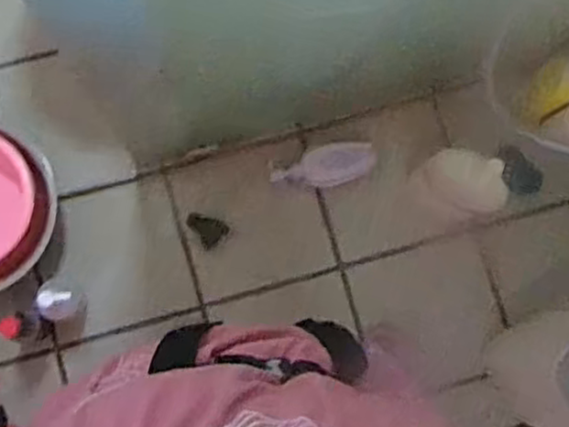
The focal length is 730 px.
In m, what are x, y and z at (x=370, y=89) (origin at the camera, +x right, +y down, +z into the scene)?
(0.179, -0.259, 1.516)

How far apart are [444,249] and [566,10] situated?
0.521 m

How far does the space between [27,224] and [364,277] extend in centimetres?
70.9

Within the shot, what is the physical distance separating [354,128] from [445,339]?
1.592 feet

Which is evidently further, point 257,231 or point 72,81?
point 257,231

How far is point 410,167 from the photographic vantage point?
61.85 inches

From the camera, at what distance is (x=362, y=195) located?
1581 mm

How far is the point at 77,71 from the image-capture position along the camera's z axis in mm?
1367

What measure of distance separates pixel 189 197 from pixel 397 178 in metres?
0.448

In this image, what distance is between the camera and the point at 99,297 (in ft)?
5.083

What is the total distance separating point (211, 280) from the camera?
1567mm

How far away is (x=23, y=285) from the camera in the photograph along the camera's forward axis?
4.719 ft

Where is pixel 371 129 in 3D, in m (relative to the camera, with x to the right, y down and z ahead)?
(0.185, -0.178, 1.550)

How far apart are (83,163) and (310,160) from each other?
471 mm

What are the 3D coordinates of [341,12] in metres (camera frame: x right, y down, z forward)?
(0.111, -0.391, 1.416)

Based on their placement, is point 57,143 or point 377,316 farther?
point 377,316

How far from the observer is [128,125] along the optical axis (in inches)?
57.48

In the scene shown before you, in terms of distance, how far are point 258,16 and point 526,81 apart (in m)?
0.550

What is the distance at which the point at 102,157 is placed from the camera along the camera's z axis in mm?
1473

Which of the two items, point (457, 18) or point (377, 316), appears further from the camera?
point (377, 316)

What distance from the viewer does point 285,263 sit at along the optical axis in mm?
1563
